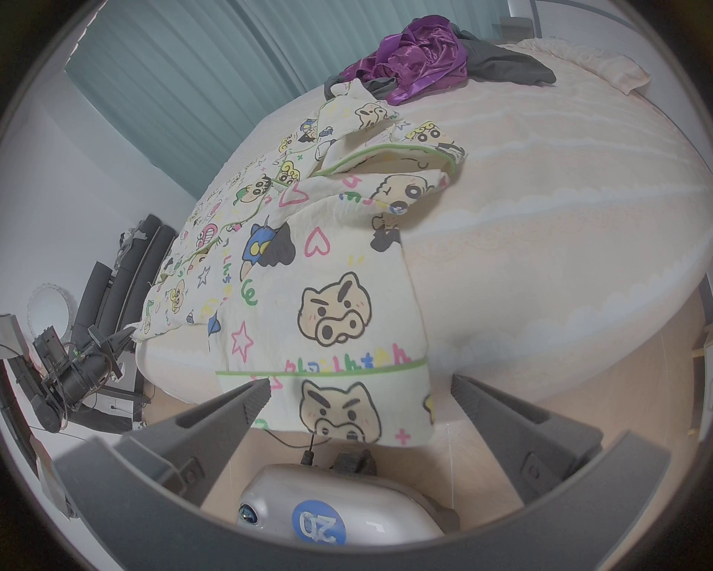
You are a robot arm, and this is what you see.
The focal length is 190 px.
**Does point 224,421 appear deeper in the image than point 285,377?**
no

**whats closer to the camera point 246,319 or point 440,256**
point 440,256

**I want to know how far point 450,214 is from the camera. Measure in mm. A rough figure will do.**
about 114 millimeters

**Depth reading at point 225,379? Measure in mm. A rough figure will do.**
about 128 millimeters

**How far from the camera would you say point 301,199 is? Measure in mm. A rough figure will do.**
about 122 millimeters

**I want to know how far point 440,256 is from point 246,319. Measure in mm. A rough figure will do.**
about 142 millimeters

